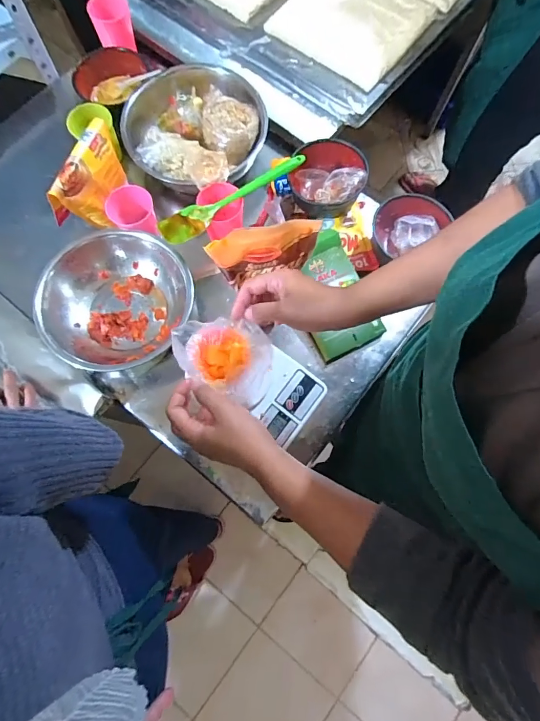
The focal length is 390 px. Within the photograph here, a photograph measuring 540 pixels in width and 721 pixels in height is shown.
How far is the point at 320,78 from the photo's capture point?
0.734m

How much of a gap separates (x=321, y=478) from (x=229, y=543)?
0.969m

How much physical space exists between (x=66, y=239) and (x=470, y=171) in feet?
3.521

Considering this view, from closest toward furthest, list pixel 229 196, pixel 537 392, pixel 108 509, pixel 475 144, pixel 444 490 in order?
pixel 537 392 → pixel 444 490 → pixel 108 509 → pixel 229 196 → pixel 475 144

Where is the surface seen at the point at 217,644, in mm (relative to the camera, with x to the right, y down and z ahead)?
(-154, 839, 1156)

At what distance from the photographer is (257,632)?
1.176 m

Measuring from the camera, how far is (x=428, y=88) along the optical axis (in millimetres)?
1428

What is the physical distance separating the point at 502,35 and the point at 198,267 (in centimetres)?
81.2

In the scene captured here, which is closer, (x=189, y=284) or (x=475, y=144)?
(x=189, y=284)

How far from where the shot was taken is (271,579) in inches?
47.91

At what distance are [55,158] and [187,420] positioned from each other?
67.2cm

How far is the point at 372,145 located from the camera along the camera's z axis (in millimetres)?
1585

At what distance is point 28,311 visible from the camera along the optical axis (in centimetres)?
68.9

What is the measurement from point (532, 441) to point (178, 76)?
845 mm

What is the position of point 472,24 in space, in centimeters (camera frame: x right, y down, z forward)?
(62.8, -104.0, 118.9)

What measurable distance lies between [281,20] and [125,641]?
1.031 m

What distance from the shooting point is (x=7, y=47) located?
2.350 feet

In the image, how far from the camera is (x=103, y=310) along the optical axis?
69.5cm

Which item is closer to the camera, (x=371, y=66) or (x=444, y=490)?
(x=444, y=490)

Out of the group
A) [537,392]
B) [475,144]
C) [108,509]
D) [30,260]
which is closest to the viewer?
[537,392]

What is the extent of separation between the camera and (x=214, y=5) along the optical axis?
2.540 feet

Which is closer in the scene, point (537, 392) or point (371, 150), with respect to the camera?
point (537, 392)

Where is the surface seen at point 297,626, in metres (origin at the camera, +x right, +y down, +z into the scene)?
(0.082, 0.804, 1.183)
